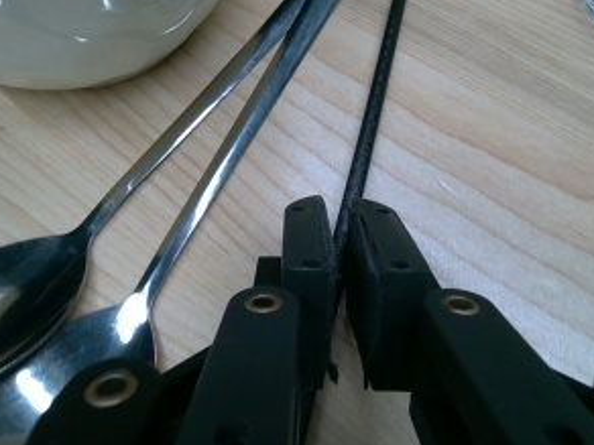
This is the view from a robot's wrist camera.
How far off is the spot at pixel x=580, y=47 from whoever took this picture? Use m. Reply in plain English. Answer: The spot at pixel x=580, y=47 lies at roughly 0.139 m from the camera.
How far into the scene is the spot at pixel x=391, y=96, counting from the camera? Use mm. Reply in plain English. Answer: The z-distance from the camera to the spot at pixel x=391, y=96 is 134 mm.
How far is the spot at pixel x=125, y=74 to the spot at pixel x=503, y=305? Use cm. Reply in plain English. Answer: A straight line from the spot at pixel x=125, y=74 to the spot at pixel x=503, y=305 would be 12.1 cm long.
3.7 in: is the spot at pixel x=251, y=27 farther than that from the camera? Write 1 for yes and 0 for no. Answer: 1
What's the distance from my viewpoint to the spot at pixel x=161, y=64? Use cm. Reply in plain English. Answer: The z-distance from the camera to the spot at pixel x=161, y=64 is 14.4 cm.
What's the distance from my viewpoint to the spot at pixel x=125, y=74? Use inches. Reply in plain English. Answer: In this image, the depth of the spot at pixel x=125, y=74 is roughly 5.1 in.
